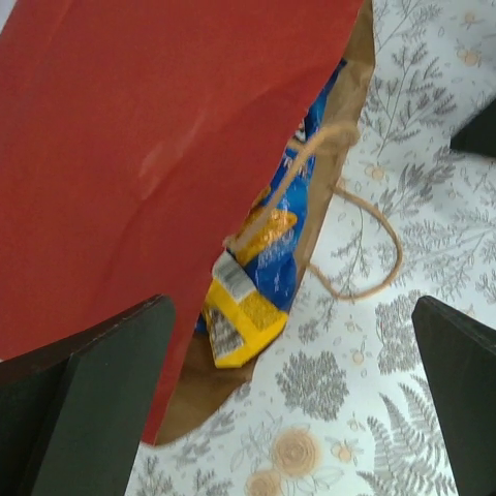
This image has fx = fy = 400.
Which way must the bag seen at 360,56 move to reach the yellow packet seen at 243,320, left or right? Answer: left
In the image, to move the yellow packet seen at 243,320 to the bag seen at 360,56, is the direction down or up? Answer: up
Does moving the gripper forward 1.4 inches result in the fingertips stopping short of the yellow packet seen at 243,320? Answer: yes
